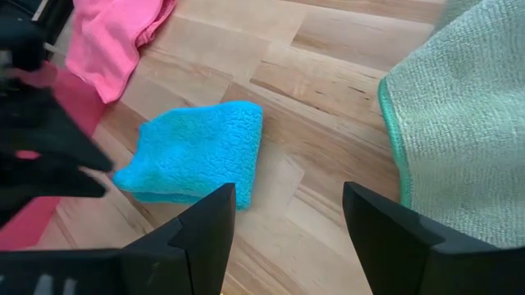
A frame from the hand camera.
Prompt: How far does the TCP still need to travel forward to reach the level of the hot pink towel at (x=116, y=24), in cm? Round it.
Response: 30 centimetres.

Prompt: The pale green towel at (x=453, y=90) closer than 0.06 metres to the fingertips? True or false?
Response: False.

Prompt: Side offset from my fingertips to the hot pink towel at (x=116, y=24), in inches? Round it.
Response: 9 inches to the left.

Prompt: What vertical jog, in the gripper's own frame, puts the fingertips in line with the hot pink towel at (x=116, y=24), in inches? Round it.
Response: 4 inches up.

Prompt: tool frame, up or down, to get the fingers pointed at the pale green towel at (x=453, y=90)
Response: Up.

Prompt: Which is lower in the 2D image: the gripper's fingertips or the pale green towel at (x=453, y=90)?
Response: The gripper's fingertips.

